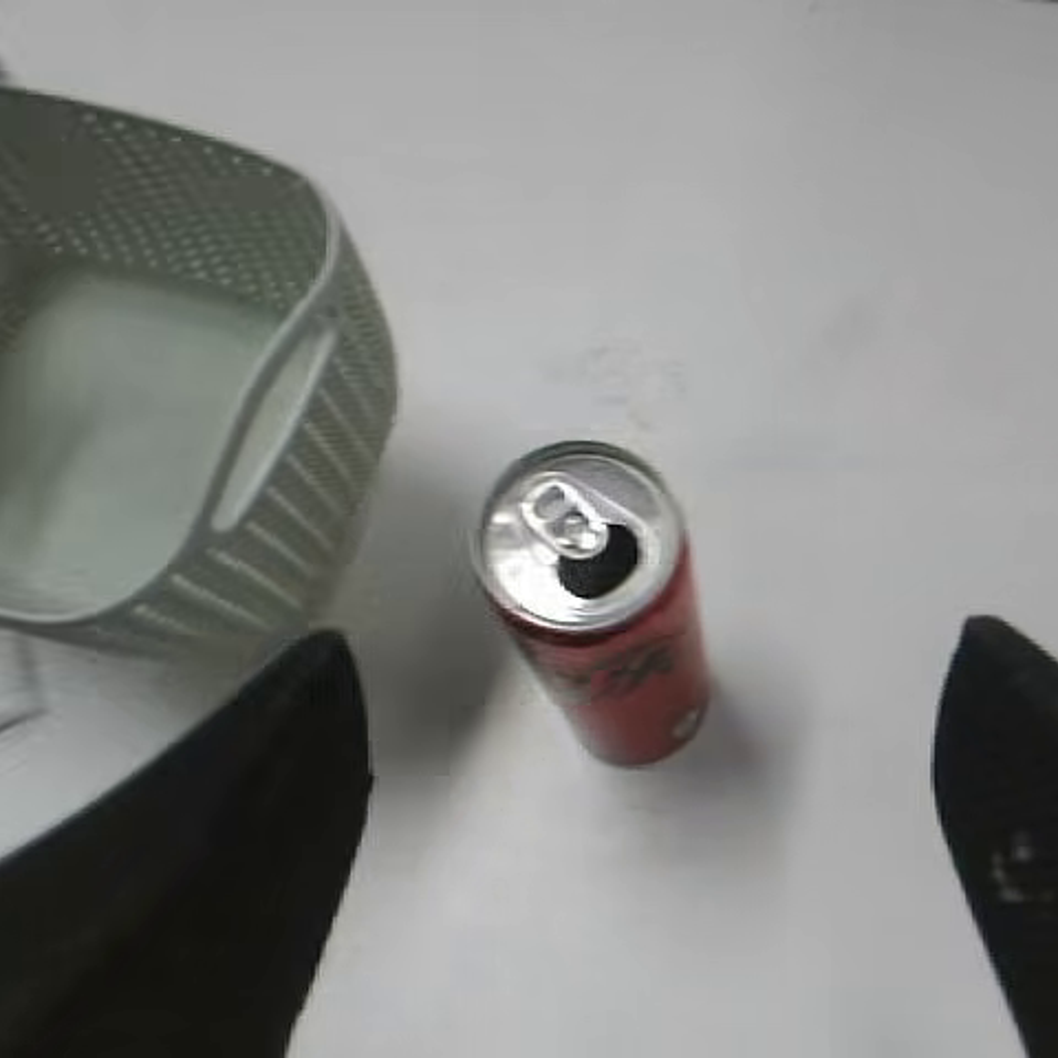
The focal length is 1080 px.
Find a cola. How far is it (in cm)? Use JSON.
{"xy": [600, 600], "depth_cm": 26.4}
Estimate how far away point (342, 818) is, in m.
0.111
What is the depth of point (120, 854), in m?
0.076
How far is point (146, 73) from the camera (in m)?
0.569
